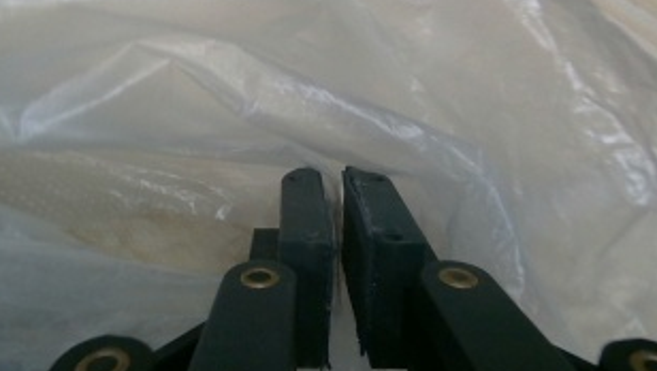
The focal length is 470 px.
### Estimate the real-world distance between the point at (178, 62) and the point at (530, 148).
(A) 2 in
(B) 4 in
B

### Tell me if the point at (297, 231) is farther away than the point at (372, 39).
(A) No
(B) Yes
A

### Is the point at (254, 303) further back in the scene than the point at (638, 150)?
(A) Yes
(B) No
B

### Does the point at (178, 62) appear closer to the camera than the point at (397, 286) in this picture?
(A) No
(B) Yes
A

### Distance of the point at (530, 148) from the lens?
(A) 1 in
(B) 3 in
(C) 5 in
C

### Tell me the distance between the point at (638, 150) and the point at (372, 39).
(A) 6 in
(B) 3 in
B

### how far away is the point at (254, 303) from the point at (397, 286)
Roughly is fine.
1 in.

